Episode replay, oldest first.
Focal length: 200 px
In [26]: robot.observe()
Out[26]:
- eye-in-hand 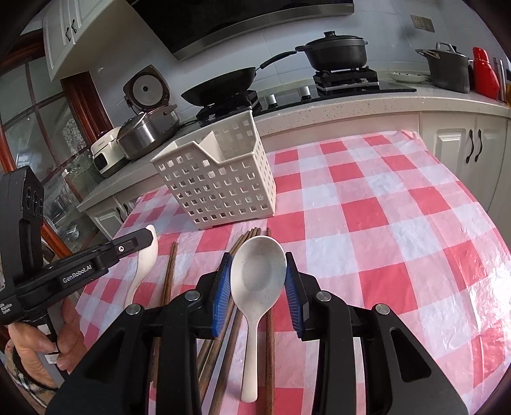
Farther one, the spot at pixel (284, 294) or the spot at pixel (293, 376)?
The more distant is the spot at pixel (284, 294).
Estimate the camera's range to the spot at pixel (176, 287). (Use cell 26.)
I'd estimate 24.9 cm.
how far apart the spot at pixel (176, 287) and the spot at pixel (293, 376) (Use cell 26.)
roughly 19.5 cm
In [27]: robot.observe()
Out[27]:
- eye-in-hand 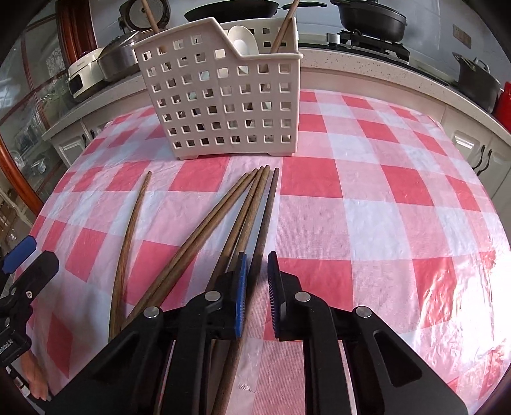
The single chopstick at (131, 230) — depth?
The depth is 15.6 cm.
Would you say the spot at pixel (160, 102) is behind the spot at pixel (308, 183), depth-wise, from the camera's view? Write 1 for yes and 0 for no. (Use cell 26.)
1
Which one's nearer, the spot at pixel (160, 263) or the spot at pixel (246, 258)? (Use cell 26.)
It looks like the spot at pixel (246, 258) is nearer.
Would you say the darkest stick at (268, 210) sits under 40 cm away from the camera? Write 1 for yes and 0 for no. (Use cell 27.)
1
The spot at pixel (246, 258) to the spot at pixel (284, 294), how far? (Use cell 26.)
Around 9.6 cm.
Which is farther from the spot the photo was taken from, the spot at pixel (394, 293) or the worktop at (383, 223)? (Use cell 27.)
That would be the worktop at (383, 223).
